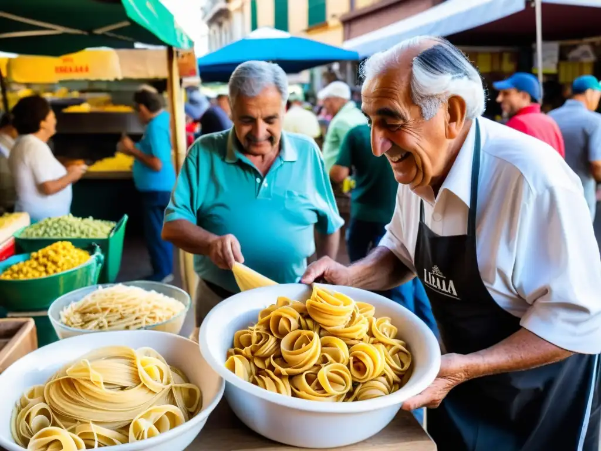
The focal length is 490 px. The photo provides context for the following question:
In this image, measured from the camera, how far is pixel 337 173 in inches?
162

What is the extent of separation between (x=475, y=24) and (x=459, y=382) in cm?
470

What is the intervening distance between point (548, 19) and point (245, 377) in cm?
650

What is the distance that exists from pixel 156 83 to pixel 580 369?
7195 millimetres

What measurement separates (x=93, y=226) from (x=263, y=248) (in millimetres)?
1547

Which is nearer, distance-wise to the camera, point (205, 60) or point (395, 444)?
point (395, 444)

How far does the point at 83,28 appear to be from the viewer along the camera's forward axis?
427 centimetres

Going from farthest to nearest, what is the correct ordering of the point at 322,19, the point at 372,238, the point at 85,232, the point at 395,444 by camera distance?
1. the point at 322,19
2. the point at 372,238
3. the point at 85,232
4. the point at 395,444

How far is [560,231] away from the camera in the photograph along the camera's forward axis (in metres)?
1.25

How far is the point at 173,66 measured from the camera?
3.71 m

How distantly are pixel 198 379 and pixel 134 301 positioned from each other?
0.72m

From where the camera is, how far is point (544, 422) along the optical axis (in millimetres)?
1528

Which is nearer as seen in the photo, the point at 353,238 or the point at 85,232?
the point at 85,232

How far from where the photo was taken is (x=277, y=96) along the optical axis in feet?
7.01

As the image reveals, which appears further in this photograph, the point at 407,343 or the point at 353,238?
the point at 353,238

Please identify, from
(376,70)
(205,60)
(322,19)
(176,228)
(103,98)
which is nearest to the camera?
(376,70)

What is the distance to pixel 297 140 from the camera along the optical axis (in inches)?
96.5

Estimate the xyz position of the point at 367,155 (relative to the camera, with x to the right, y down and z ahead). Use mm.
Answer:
(538, -567, 3961)

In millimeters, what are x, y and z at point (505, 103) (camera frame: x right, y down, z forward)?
(1925, -1152, 4613)

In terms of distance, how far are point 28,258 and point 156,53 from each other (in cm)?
331

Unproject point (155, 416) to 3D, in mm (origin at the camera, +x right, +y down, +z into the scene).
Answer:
(-314, 413, 1062)

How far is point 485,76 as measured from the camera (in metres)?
8.78

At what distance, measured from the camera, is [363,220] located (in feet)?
13.6
